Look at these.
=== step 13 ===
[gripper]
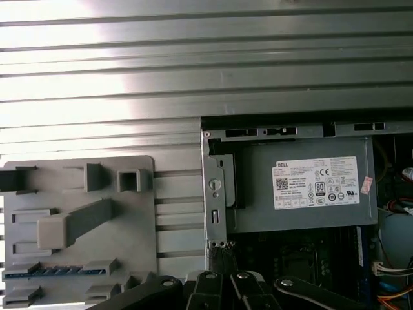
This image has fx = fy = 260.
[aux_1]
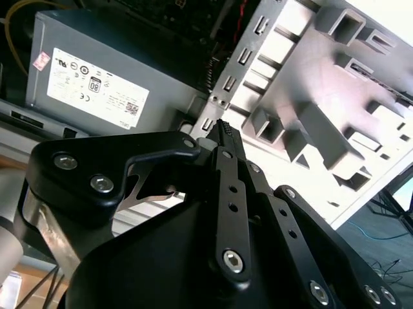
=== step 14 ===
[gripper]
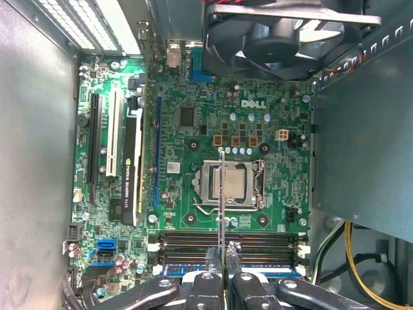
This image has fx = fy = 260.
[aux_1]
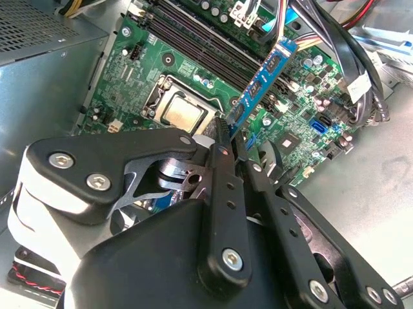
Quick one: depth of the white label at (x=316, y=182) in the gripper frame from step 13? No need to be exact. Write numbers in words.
twenty-three centimetres
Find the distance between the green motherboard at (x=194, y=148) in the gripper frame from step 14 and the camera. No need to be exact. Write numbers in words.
twenty-seven centimetres
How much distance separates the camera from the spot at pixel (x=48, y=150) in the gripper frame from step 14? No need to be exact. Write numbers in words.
twenty-two centimetres
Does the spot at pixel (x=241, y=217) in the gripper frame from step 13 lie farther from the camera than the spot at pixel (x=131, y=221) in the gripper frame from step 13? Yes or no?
no
